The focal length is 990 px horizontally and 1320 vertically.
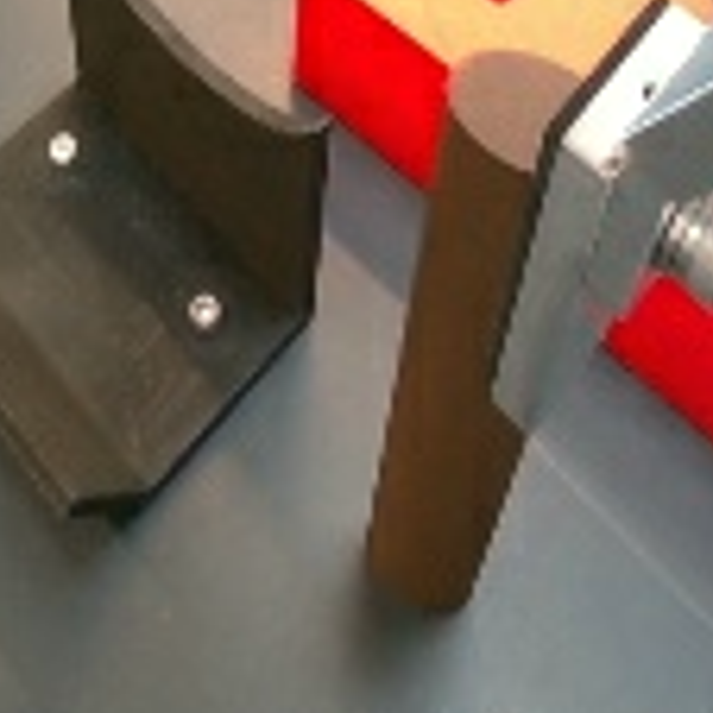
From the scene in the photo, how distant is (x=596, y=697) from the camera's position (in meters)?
0.300

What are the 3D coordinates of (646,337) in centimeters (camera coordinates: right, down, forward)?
(9.5, -0.5, 33.7)

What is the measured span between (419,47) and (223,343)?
0.100 m

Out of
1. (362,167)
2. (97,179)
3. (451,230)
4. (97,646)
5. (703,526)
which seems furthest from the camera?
(362,167)

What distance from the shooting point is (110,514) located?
306mm

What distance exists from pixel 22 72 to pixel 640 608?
0.269 meters

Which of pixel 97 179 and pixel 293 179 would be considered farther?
pixel 97 179

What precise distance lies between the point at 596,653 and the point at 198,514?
4.90 inches

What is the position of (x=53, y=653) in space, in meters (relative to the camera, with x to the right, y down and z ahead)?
(-0.090, 0.066, 0.286)

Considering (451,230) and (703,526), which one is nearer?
(451,230)

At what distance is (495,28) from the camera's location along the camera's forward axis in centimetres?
34.0

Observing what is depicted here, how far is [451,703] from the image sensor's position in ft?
0.967

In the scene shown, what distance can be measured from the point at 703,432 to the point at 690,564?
0.037 meters

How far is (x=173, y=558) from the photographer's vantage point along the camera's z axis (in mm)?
303

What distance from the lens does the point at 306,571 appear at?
0.306m

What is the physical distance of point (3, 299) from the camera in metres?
0.325

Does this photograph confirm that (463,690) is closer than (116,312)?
Yes

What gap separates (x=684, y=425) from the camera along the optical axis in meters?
0.343

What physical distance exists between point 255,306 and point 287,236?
2.7 centimetres

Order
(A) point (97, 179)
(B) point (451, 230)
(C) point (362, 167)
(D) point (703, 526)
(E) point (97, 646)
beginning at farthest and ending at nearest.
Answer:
(C) point (362, 167), (A) point (97, 179), (D) point (703, 526), (E) point (97, 646), (B) point (451, 230)

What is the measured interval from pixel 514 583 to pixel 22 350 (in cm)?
16.5

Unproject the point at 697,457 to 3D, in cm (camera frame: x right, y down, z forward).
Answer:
(11.1, 2.5, 33.8)

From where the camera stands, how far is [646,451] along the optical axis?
0.337 m
